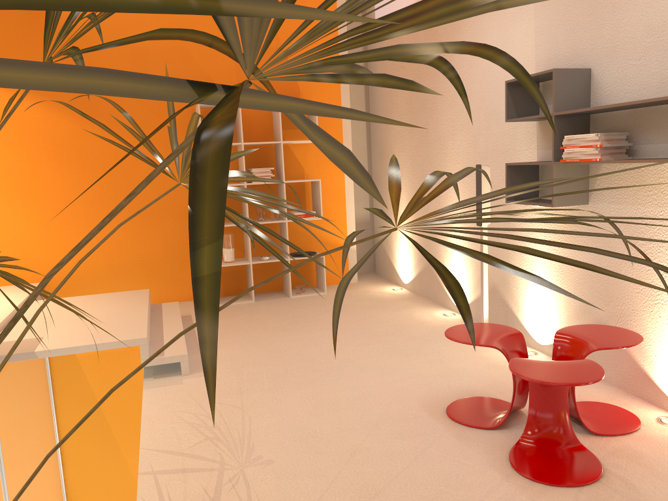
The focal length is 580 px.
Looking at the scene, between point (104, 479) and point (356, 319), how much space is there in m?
3.36

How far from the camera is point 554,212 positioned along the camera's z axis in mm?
3770

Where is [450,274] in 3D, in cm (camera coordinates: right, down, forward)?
(19, 4, 93)

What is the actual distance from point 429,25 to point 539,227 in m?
3.58

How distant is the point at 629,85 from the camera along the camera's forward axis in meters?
3.09

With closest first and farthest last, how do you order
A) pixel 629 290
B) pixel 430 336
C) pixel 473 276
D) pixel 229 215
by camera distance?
1. pixel 229 215
2. pixel 629 290
3. pixel 430 336
4. pixel 473 276

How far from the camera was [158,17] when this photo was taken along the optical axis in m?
5.70

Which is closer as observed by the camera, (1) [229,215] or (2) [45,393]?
(1) [229,215]

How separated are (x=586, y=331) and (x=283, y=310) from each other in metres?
3.11

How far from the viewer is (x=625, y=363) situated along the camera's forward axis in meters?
3.30

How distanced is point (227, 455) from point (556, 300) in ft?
7.67

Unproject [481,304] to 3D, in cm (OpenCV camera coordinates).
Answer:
(110, 41, 433)

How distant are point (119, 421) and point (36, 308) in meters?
1.85

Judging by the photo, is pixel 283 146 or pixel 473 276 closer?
pixel 473 276

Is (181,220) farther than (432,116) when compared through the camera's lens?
Yes

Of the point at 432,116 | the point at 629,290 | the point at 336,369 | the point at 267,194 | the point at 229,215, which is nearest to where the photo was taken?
the point at 229,215

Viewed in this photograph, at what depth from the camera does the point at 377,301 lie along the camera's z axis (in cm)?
572

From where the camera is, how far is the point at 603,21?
10.6ft

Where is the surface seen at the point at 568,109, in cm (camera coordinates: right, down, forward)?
(135, -81, 334)

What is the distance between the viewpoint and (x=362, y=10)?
498 millimetres

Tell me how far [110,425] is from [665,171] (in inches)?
220

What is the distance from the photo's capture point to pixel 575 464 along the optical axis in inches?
100

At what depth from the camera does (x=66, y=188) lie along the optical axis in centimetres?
566
